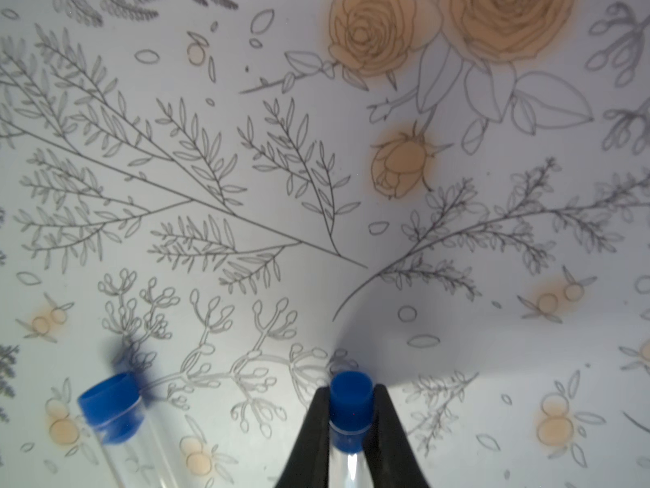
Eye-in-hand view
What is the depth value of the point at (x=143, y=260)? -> about 4.1 in
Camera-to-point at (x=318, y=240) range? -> about 3.7 in
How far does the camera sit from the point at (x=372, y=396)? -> about 3.3 in
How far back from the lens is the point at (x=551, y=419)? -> about 3.6 in
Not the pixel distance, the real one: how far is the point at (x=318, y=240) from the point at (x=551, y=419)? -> about 4.1 in
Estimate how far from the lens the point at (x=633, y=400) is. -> about 3.5 in
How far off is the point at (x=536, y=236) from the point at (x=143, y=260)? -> about 5.4 in
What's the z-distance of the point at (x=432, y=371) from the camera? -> about 3.8 in
